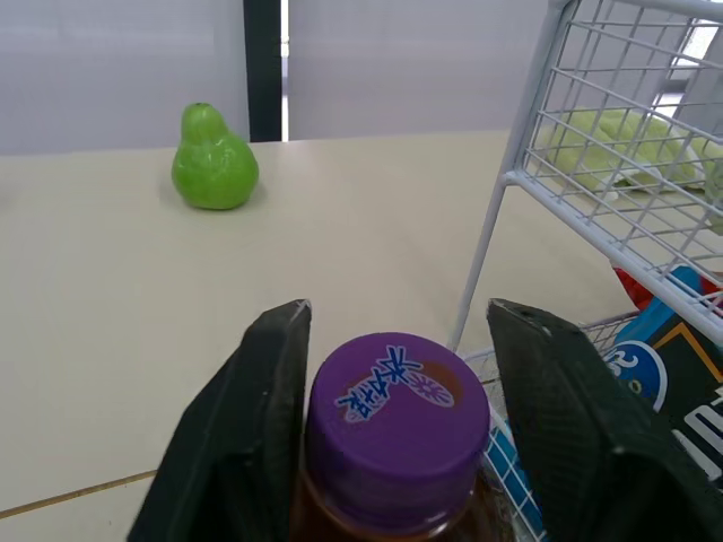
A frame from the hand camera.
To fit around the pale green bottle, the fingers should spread 2.7in.
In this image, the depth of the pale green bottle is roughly 14.7in.
